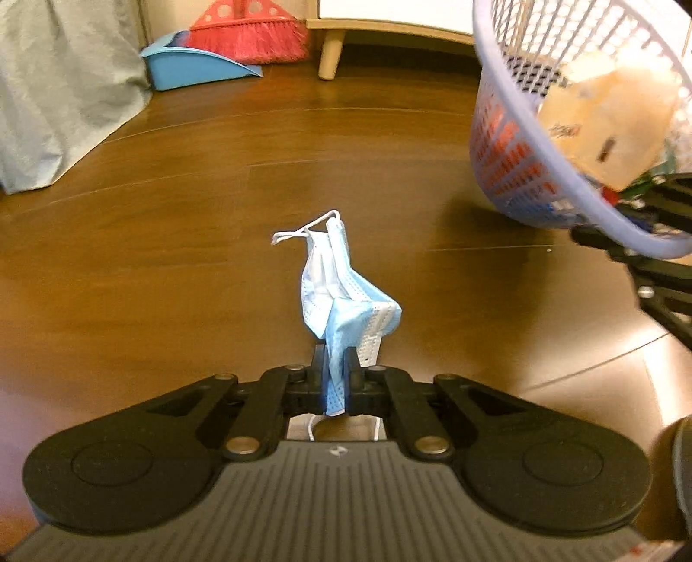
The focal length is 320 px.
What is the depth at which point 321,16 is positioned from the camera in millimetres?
382

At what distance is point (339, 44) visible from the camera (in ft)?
1.476

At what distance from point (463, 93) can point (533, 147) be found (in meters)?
0.467

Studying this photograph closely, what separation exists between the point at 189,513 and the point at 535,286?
0.299 m

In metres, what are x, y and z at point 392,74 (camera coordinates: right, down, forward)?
(0.092, -0.377, 0.526)

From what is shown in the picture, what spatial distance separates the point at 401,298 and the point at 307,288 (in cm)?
10.1

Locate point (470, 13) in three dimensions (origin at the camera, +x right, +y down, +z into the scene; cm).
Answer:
(21.0, -43.2, 37.5)

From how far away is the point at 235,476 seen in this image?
5.2cm

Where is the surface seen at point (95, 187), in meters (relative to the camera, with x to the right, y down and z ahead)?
(-0.328, -0.116, 0.327)

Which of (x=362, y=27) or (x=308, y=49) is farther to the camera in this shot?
(x=308, y=49)

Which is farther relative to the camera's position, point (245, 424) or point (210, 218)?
point (210, 218)

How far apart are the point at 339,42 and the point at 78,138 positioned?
0.465 m

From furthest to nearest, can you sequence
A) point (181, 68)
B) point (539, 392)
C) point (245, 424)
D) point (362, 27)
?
point (181, 68) > point (362, 27) > point (539, 392) > point (245, 424)

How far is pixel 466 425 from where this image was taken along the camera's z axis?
2.73 inches

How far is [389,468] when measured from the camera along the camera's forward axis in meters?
0.055

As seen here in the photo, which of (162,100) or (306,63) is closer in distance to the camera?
(162,100)

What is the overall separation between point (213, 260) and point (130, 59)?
1.518ft

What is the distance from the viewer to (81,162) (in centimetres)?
36.5

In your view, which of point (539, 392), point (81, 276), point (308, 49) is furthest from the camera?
point (308, 49)

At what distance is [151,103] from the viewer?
46.6 cm

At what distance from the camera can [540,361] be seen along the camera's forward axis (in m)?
0.219

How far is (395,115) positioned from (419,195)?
17.7cm

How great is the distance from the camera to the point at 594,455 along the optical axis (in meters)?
0.045
